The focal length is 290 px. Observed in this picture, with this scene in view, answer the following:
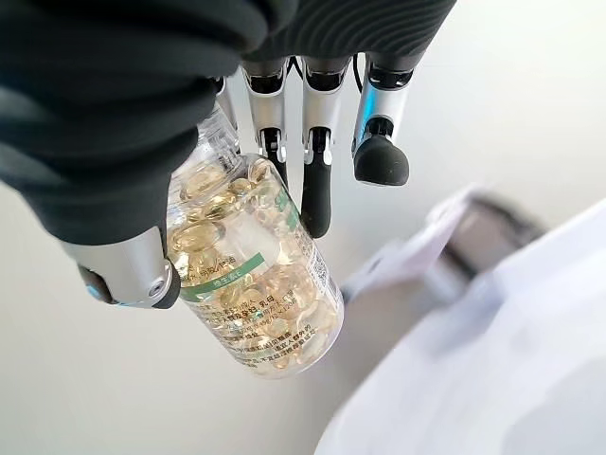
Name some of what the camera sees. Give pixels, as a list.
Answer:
- bottle (251, 275)

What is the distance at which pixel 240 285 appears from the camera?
0.339 feet

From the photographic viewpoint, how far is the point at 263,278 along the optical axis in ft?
0.345

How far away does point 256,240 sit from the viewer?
102 millimetres

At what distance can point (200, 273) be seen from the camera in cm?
10.0

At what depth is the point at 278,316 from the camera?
111mm

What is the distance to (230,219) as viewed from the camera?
98 mm

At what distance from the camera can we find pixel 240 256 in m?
0.101

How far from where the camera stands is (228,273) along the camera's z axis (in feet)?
0.332
